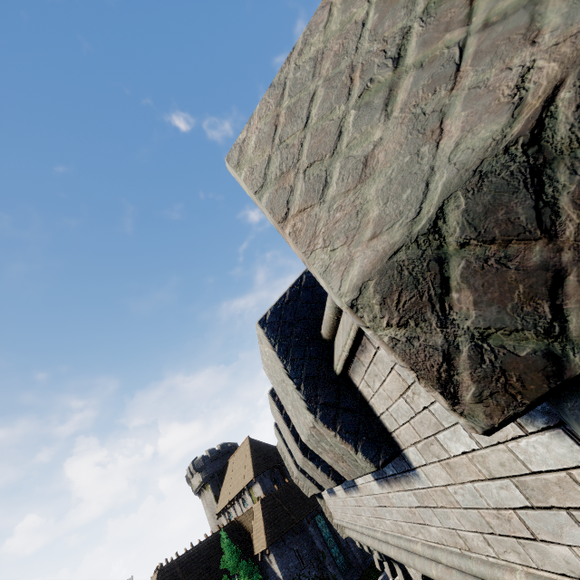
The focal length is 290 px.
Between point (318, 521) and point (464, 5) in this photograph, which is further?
point (318, 521)

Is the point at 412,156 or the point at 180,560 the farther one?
the point at 180,560

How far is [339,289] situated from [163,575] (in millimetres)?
33545

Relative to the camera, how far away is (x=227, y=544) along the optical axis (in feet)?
65.1

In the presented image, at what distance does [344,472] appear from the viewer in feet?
10.8

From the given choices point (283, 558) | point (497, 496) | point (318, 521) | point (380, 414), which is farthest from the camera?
point (318, 521)

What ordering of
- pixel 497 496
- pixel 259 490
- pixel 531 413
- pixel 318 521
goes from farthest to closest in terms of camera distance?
pixel 259 490 > pixel 318 521 > pixel 497 496 > pixel 531 413

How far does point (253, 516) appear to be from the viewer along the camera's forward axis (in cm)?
2789

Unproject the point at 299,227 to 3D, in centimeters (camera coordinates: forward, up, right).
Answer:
(128, 28, 4)

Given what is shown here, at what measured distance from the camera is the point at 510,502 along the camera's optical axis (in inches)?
60.7

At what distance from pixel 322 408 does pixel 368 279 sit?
198 centimetres

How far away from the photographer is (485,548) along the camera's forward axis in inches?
77.0

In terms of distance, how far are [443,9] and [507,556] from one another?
284cm

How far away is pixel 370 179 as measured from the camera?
1.10 metres

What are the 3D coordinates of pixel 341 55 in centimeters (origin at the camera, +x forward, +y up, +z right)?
(127, 102, 22)

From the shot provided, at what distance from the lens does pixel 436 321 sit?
100 centimetres

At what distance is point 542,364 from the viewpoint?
0.90m

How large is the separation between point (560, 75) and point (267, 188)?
1069mm

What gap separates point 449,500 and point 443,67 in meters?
2.64

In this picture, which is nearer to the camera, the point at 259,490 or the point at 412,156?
the point at 412,156

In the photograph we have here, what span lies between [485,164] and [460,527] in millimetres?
2554

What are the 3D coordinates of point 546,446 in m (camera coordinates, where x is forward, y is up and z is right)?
(1.21, -0.65, 1.07)

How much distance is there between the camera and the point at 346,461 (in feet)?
9.48
